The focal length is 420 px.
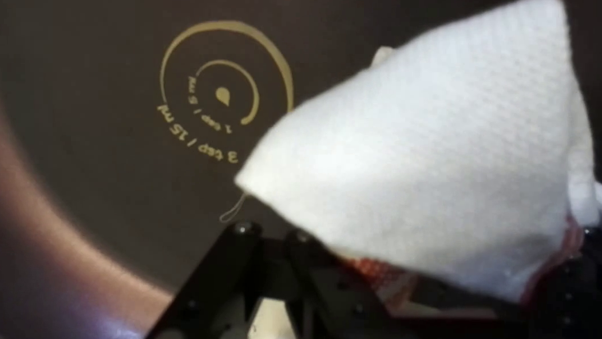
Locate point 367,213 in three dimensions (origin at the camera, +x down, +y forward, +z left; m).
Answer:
(0.012, 0.119, -0.019)

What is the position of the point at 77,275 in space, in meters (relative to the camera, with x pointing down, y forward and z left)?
(0.059, 0.228, 0.123)

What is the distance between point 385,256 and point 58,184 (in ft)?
0.617

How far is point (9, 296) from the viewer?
219mm

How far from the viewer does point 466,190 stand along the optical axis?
0.370ft

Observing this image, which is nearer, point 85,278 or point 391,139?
point 391,139

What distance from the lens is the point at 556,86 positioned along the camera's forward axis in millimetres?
104

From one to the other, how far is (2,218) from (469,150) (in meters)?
0.235

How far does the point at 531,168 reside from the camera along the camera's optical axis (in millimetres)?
109

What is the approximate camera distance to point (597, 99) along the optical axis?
0.149 meters

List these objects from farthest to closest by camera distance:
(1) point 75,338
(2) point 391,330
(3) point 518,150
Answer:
(1) point 75,338 > (3) point 518,150 > (2) point 391,330

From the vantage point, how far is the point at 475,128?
10.8cm

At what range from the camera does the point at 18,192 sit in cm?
22.2

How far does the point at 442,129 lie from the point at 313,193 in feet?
0.128

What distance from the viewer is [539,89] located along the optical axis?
0.343 ft

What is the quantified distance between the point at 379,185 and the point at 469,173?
23 mm

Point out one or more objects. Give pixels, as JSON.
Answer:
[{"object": "pan floor", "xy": [79, 133]}]

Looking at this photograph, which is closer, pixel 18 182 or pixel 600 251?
pixel 600 251
